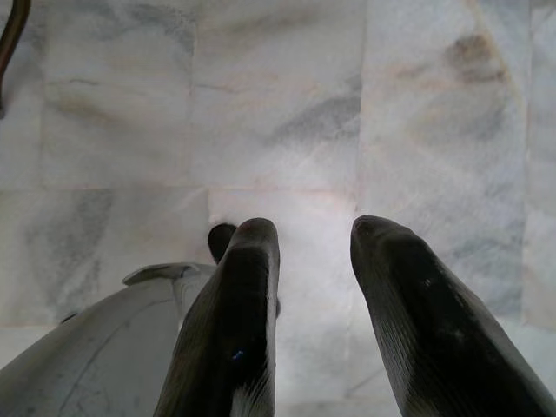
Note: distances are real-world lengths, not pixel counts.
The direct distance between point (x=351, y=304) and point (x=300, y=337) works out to 4.5 in.
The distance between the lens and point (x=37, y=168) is 26.7 in.
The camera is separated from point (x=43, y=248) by 26.3 in.
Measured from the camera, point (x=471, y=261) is 26.3 in away.
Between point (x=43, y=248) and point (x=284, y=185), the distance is 18.8 in.
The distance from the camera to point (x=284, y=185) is 26.5 in.
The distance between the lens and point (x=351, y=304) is 25.9 in.
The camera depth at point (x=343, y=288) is 26.0 in.
